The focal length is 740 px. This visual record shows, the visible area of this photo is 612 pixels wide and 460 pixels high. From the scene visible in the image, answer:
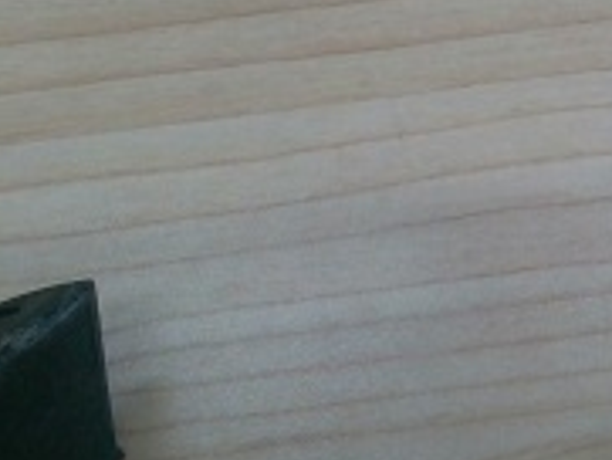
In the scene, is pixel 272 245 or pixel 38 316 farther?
pixel 272 245

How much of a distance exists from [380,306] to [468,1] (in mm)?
62

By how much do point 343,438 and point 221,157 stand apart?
0.05 m

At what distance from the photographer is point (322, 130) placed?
0.12 metres

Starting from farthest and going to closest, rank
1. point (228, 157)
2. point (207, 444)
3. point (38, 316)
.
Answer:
1. point (228, 157)
2. point (207, 444)
3. point (38, 316)

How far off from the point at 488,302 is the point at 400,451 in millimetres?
25

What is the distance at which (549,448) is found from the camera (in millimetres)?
94

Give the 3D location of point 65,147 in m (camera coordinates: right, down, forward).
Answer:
(-0.038, -0.013, 0.124)

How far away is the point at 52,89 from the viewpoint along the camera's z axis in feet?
0.43

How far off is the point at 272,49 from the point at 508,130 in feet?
0.14

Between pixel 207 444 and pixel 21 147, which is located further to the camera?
pixel 21 147

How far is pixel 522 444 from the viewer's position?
0.09 meters

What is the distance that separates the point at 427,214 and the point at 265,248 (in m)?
0.03

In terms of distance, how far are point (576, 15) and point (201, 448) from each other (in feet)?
0.32

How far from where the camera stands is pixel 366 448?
0.10 meters

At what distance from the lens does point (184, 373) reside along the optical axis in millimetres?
104

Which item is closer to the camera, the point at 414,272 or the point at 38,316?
the point at 38,316

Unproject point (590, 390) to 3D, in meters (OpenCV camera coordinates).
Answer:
(0.039, 0.022, 0.097)

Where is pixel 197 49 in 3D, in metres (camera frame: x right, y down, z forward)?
(-0.018, -0.031, 0.133)

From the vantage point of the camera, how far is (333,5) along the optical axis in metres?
0.14

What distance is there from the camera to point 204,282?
111 mm

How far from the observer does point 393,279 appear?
0.11m

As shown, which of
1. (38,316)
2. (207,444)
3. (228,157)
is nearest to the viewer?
(38,316)
